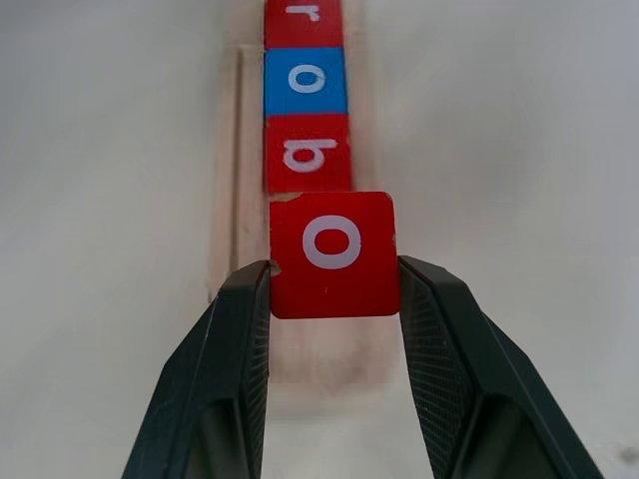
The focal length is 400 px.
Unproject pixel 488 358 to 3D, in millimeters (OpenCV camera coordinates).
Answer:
(27, 19, 62)

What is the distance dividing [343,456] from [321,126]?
0.336 ft

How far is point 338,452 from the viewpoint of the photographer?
114 mm

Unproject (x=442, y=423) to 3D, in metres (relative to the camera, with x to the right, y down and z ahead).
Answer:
(0.023, 0.032, 0.069)

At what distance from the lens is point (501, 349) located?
6.3cm

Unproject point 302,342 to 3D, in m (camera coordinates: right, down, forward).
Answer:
(-0.004, 0.034, 0.131)

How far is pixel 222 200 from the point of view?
14.8 centimetres

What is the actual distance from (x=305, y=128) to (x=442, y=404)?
94mm

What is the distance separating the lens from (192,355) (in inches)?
2.53

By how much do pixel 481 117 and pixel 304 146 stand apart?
81 mm

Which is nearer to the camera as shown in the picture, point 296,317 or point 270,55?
point 296,317

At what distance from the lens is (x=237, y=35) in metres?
0.170

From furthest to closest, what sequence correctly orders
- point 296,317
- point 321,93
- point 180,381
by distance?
point 321,93 > point 296,317 > point 180,381

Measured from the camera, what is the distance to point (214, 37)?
6.71 inches

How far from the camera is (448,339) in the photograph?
66 mm

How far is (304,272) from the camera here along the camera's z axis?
0.096m

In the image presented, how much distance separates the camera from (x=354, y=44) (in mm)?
165

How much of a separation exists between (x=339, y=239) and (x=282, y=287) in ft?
0.061

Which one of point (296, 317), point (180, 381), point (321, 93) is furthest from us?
point (321, 93)

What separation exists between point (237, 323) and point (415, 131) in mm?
116

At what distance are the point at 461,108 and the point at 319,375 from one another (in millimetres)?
119

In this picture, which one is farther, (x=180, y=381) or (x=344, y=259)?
(x=344, y=259)

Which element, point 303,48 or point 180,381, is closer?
point 180,381
